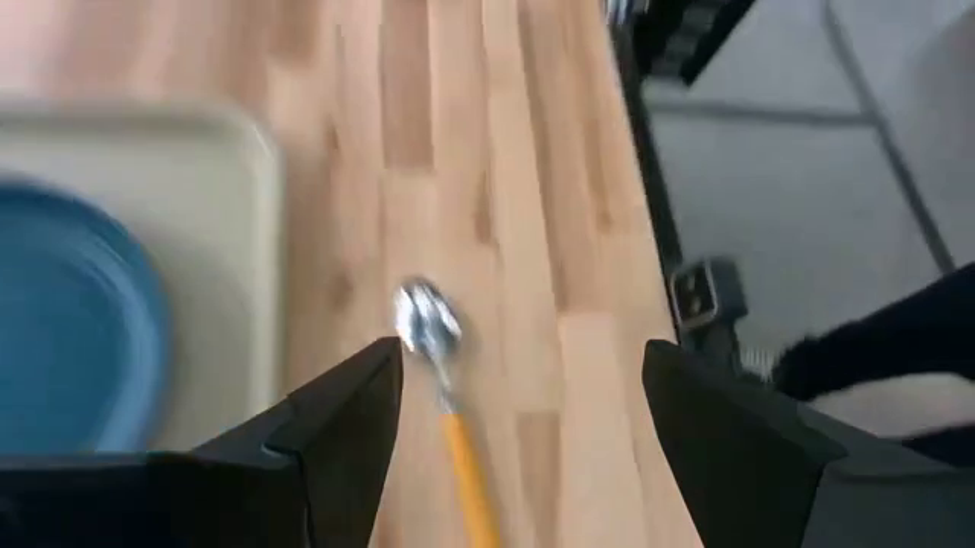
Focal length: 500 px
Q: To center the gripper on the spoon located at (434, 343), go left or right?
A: left
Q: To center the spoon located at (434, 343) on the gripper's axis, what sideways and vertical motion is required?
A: left: 2.0 inches, down: 4.2 inches
